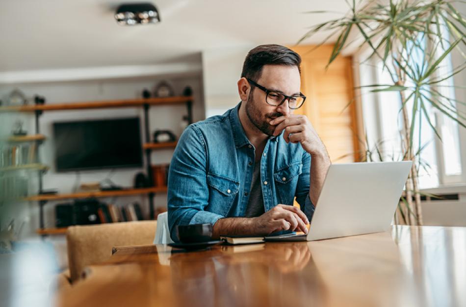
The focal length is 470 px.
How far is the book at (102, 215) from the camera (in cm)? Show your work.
Edges: (99, 207), (104, 223)
Real size ≈ 21.0 cm
Apparent size = √((104 - 99)² + (223 - 207)²) = 17 px
Distance = focal length · real size / apparent size = 470 · 21.0 / 17 = 580.6 cm
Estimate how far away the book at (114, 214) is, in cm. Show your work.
Edges: (112, 204), (115, 222)
Real size ≈ 23.2 cm
Apparent size = √((115 - 112)² + (222 - 204)²) = 18 px
Distance = focal length · real size / apparent size = 470 · 23.2 / 18 = 605.8 cm
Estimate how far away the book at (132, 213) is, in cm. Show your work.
Edges: (128, 204), (134, 221)
Real size ≈ 22.5 cm
Apparent size = √((134 - 128)² + (221 - 204)²) = 18 px
Distance = focal length · real size / apparent size = 470 · 22.5 / 18 = 587.5 cm
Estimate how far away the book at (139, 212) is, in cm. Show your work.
Edges: (136, 202), (141, 220)
Real size ≈ 24.5 cm
Apparent size = √((141 - 136)² + (220 - 202)²) = 19 px
Distance = focal length · real size / apparent size = 470 · 24.5 / 19 = 606.1 cm
